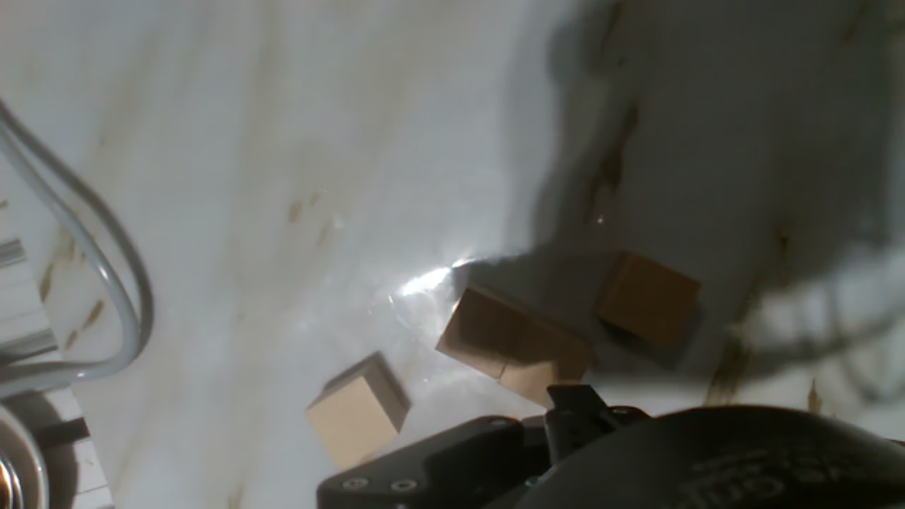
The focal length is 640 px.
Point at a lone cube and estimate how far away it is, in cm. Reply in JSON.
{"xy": [359, 407], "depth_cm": 26.9}
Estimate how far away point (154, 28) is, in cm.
29.4
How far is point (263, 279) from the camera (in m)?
0.298
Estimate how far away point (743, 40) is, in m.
0.278
